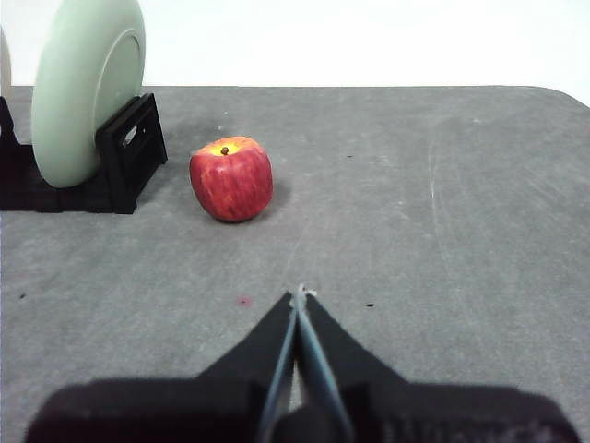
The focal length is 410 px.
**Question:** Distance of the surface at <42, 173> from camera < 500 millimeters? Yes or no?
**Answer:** yes

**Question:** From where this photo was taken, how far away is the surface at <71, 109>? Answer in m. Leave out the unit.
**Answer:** 0.318

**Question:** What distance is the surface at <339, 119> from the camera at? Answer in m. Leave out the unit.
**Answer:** 0.596

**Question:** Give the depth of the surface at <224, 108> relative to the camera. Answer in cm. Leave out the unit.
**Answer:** 63.8

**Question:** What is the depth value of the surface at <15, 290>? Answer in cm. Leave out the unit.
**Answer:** 30.5

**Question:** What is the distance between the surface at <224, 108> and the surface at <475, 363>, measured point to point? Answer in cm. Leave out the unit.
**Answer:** 51.5

